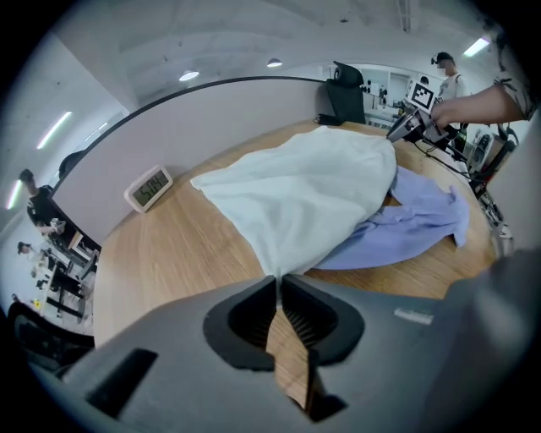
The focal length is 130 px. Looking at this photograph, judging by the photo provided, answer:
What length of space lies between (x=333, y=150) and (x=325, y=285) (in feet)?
0.823

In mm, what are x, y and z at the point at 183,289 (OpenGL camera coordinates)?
(-108, -90, -119)

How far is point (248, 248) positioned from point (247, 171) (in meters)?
0.164

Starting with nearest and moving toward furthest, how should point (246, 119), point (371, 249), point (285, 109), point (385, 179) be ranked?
point (371, 249)
point (385, 179)
point (246, 119)
point (285, 109)

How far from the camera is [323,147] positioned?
25.4 centimetres

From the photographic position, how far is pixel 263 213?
0.505ft

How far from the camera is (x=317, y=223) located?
13.5cm

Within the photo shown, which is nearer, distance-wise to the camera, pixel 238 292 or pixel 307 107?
pixel 238 292

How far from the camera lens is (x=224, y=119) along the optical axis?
37.9 cm

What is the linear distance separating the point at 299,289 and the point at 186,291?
0.433ft

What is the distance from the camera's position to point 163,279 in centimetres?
12.9

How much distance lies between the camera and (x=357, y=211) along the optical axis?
13.2 cm

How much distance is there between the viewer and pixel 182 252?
0.512 feet

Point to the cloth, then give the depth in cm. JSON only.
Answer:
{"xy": [312, 189], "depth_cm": 15.6}

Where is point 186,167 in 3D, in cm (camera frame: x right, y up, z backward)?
(-30.2, 15.6, -37.0)

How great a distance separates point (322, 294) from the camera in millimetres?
67

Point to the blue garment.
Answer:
[413,220]

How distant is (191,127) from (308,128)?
47.2cm

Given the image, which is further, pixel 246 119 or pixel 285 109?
pixel 285 109
